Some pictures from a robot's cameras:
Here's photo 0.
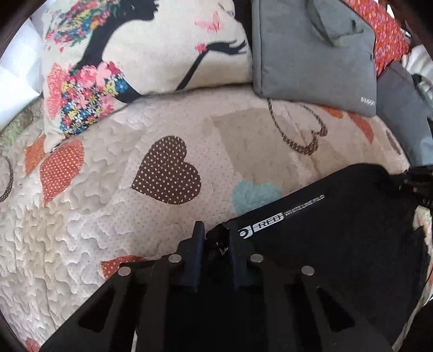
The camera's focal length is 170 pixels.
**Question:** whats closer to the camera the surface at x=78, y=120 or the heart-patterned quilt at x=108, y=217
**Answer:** the heart-patterned quilt at x=108, y=217

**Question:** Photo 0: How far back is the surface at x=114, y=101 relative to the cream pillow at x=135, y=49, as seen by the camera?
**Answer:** 3.7 centimeters

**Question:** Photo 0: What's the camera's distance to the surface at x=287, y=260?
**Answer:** 12.0 centimeters

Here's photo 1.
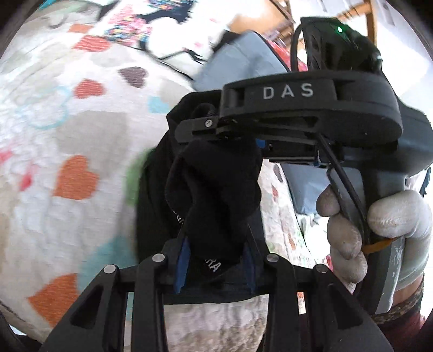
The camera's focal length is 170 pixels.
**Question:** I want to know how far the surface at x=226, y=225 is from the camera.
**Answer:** 10.5 centimeters

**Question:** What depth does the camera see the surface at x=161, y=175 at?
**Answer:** 16.2 centimeters

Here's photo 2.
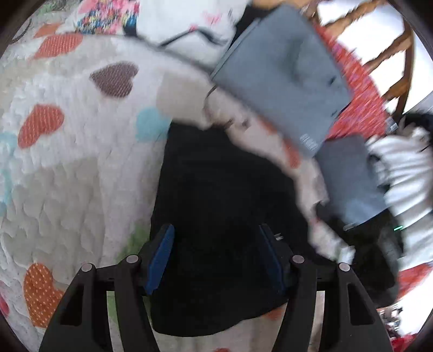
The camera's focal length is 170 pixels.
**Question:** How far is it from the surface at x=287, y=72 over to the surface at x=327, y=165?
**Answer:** 35.6 centimeters

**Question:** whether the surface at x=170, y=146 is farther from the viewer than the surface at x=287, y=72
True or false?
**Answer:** false

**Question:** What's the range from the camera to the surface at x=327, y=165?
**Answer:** 48.5 centimeters

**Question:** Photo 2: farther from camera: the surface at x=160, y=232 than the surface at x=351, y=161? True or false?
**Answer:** false

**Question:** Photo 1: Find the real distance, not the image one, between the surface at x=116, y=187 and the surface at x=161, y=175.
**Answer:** 6.0 centimeters

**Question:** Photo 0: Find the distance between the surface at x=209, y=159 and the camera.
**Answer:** 17.7 centimeters

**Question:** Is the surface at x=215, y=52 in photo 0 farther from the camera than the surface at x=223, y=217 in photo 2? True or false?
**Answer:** true

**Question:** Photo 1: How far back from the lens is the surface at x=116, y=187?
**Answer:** 16.5 centimeters

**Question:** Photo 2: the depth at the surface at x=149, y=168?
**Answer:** 16.3 centimeters

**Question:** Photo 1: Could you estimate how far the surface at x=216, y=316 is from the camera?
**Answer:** 17.0 centimeters

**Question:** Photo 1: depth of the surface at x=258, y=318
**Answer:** 20.7 centimeters

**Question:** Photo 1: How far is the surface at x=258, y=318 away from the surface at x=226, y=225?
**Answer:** 23.6 centimeters

